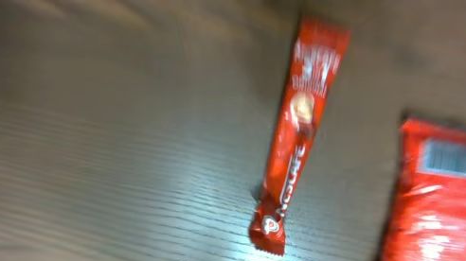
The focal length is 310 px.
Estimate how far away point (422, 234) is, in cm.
19.4
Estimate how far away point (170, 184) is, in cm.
22.7
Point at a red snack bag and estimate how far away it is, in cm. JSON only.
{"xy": [319, 47], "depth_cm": 19.2}
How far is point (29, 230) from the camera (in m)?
0.245
